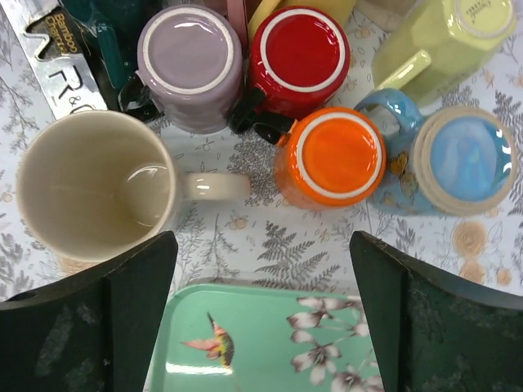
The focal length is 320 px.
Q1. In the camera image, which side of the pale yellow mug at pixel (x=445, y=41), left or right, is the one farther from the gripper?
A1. Right

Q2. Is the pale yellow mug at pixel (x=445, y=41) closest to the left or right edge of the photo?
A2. Right

